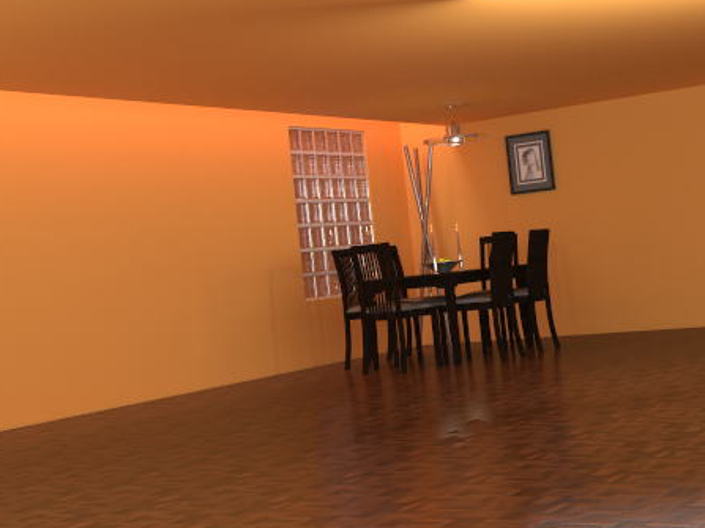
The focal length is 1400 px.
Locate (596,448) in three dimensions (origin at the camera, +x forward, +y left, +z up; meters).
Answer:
(4.56, -0.78, -0.59)

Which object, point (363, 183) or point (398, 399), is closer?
point (398, 399)

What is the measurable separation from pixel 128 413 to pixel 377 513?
158 inches

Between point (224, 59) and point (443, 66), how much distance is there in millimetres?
1552

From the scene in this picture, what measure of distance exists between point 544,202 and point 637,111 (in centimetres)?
99

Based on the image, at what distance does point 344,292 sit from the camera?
9.29m

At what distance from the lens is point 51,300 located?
7.64 metres

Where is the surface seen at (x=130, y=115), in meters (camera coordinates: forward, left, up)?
(8.37, 1.34, 0.90)

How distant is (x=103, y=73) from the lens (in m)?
6.65

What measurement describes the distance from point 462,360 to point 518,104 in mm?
2047

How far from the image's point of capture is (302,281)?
9.85 metres

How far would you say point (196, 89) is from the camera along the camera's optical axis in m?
7.53

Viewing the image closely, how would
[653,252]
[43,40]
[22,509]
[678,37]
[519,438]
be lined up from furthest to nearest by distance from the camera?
1. [653,252]
2. [678,37]
3. [43,40]
4. [519,438]
5. [22,509]

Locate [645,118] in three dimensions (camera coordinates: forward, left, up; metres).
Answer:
(10.29, -2.13, 1.06)

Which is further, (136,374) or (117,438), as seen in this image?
(136,374)

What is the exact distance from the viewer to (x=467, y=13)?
240 inches

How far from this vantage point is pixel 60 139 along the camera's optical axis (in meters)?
7.81

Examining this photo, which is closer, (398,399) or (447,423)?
(447,423)

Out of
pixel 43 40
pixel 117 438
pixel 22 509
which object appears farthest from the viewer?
pixel 117 438

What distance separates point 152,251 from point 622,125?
3859 millimetres

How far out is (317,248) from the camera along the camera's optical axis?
33.1 feet

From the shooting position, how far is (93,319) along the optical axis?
26.0 feet

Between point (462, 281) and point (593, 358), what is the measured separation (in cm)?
104
